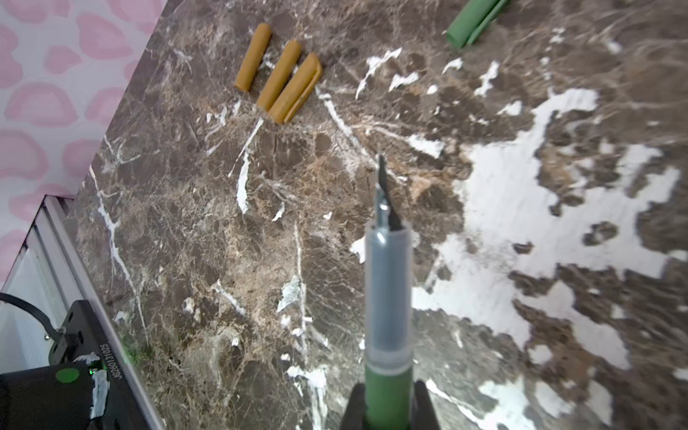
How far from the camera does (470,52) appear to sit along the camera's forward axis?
18.2 cm

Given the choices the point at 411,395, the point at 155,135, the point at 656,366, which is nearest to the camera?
the point at 411,395

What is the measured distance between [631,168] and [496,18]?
10.9 cm

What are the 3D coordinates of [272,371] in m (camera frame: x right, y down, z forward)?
(-0.046, 0.098, 0.231)

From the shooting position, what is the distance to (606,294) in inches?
5.10

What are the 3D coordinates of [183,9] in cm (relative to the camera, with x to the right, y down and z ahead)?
(-19.0, -23.2, 39.9)

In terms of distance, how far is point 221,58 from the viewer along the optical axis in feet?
1.097

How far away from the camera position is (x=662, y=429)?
11.5cm

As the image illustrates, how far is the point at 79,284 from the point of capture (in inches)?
16.28

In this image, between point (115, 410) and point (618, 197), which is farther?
point (115, 410)

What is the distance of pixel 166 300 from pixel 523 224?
0.301 metres

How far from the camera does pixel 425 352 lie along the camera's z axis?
0.172m

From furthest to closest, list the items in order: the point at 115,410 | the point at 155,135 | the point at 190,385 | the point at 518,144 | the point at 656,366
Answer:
the point at 155,135, the point at 115,410, the point at 190,385, the point at 518,144, the point at 656,366

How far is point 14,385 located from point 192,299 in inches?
5.32

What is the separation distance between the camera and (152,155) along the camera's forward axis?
37.6 cm

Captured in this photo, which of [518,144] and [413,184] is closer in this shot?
[518,144]

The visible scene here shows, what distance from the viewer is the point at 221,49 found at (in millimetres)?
338

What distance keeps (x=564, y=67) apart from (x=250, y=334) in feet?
0.840

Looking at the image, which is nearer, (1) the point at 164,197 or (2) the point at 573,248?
(2) the point at 573,248

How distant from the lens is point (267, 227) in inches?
10.09

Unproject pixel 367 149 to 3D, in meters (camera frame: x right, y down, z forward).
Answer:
(0.017, -0.042, 0.214)

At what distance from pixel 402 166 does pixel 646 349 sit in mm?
141

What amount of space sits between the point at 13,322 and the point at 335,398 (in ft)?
1.651
